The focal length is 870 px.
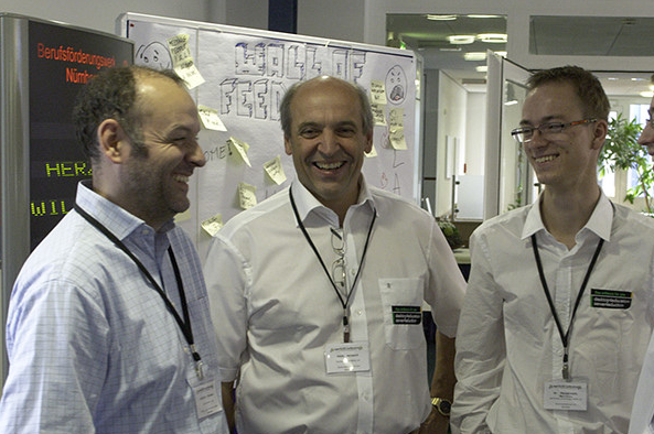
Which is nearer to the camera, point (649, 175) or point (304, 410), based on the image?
point (304, 410)

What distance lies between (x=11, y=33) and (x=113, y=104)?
0.92 meters

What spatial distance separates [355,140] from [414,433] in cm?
72

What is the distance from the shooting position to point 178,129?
1565 millimetres

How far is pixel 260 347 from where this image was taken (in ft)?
6.54

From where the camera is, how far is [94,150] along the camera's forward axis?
5.18ft

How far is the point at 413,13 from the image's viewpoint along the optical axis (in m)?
6.28

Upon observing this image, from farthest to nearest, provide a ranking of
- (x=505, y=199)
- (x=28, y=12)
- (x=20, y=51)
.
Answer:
(x=505, y=199)
(x=28, y=12)
(x=20, y=51)

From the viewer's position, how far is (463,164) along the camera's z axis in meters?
13.6

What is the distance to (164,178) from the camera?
5.14 feet

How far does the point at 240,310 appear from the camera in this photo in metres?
2.00

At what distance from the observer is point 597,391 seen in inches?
73.2

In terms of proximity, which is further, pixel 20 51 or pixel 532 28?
pixel 532 28

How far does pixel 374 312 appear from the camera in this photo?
80.1 inches

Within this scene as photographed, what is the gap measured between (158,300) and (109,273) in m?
0.11

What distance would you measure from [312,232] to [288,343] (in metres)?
0.27

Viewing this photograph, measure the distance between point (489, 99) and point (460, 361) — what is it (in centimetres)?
282

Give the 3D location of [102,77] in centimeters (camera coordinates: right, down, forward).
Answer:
(-39, -24, 159)

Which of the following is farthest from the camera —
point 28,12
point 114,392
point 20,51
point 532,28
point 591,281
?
point 532,28

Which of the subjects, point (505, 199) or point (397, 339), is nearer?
point (397, 339)

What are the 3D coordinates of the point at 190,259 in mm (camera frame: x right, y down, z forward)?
(-270, 85, 1758)

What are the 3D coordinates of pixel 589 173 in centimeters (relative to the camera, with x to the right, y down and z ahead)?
(60, -10, 196)

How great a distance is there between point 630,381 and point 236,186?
1.81 metres
